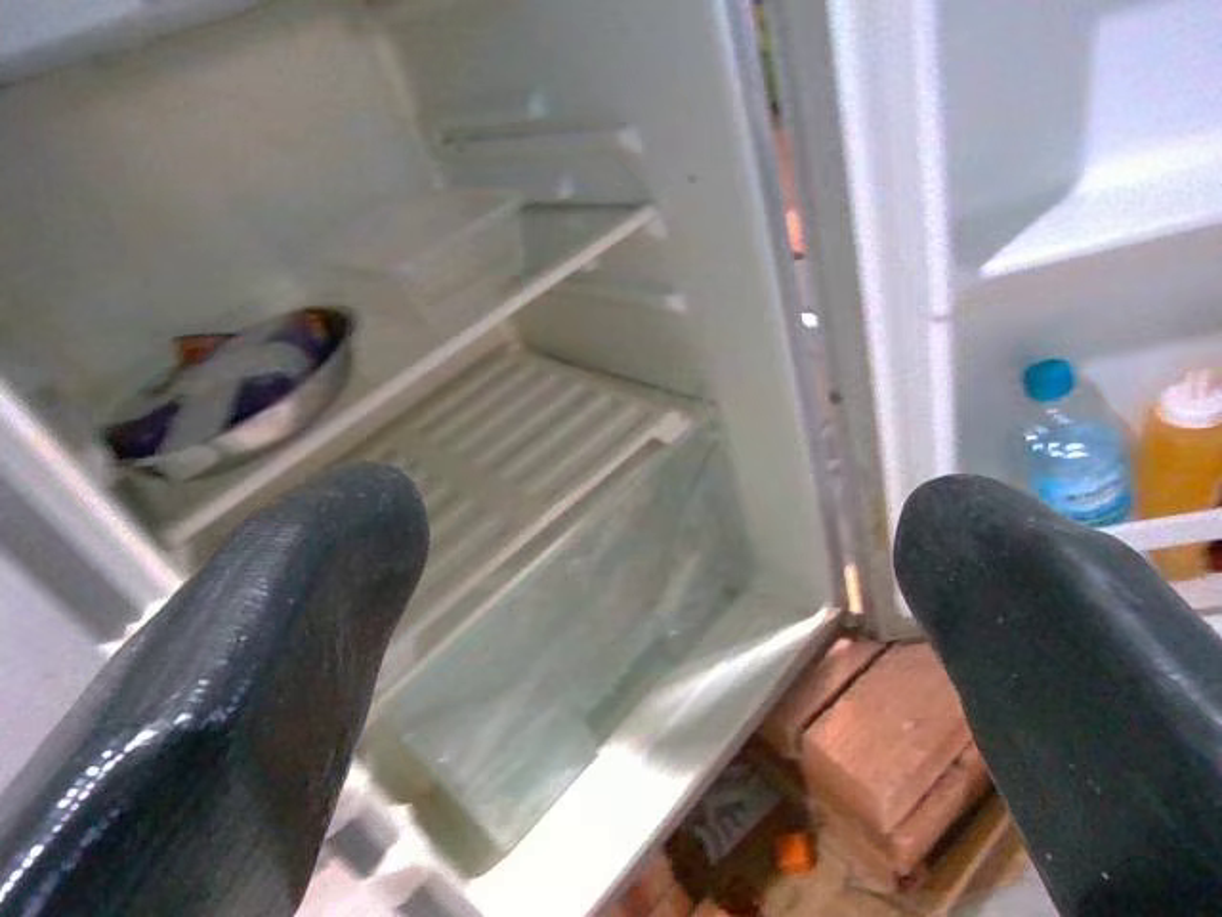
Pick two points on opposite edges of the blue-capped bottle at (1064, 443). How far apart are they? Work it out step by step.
True size ≈ 7.0 cm
Edges: (1025, 446), (1127, 439)
Apparent size = √((1127 − 1025)² + (446 − 439)²) = 102 px
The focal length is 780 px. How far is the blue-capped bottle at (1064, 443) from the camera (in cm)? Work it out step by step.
Distance = focal length × true size ÷ apparent size = 780 × 7.0 ÷ 102 = 53.5 cm
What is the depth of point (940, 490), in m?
0.093
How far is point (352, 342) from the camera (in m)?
0.480
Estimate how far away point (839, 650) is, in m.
0.775
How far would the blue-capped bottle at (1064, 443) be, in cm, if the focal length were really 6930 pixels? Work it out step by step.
Distance = focal length × true size ÷ apparent size = 6930 × 7.0 ÷ 102 = 475.6 cm
